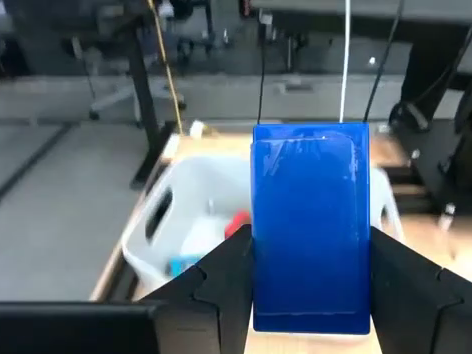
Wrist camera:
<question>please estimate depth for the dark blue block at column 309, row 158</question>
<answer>Roughly 9.5 cm</answer>
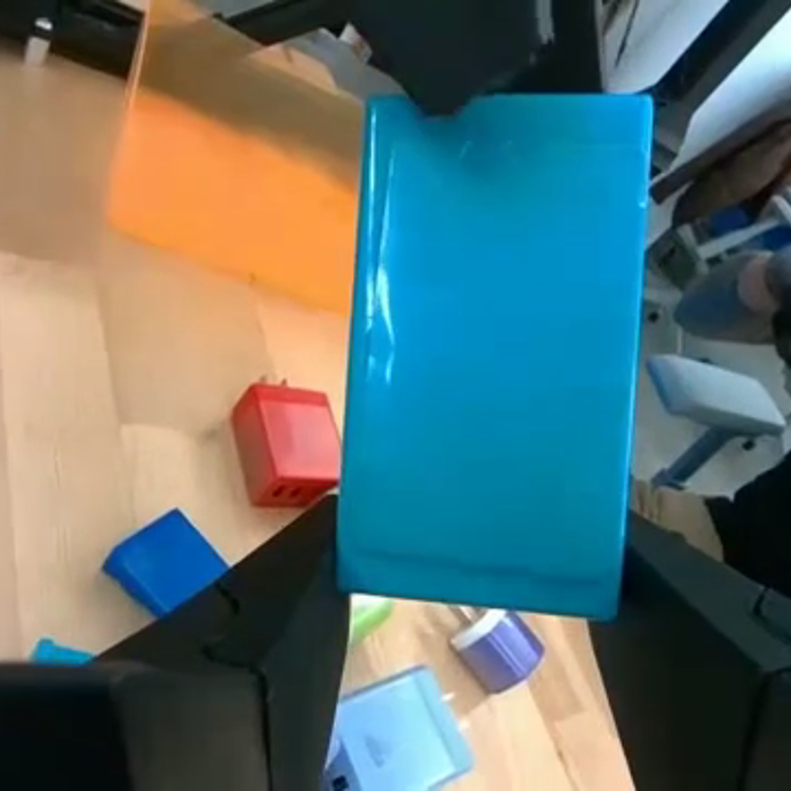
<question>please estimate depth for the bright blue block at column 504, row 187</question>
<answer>Roughly 8.4 cm</answer>
